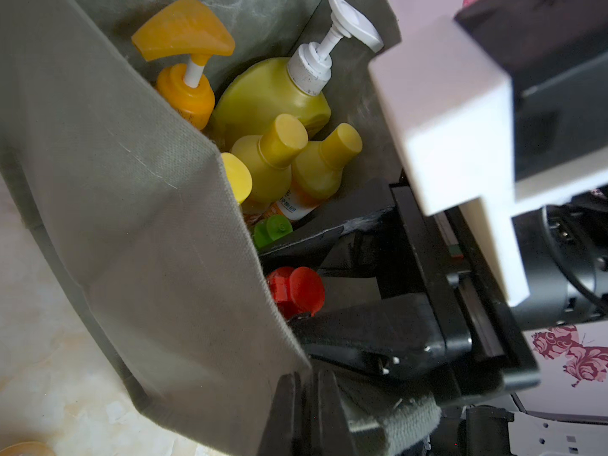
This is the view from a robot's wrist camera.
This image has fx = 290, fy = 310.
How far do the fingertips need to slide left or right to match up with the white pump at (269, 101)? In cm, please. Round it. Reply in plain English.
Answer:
Measured left/right from the fingertips, the white pump at (269, 101) sits 3 centimetres left.
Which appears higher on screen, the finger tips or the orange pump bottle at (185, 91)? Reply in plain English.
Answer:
The orange pump bottle at (185, 91) is higher in the picture.
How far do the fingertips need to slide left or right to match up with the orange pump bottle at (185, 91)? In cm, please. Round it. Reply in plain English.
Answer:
Measured left/right from the fingertips, the orange pump bottle at (185, 91) sits 7 centimetres left.
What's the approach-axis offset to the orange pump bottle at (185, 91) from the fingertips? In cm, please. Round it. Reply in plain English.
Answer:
The axial distance from the jaws to the orange pump bottle at (185, 91) is 13 centimetres.
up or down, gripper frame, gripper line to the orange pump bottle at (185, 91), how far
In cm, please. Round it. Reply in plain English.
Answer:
In the eye-in-hand camera, the up/down gap between the gripper's aim and the orange pump bottle at (185, 91) is 8 centimetres up.
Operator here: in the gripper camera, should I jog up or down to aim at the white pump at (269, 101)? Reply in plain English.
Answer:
For pointing at the white pump at (269, 101), the required shift in the wrist image is up.
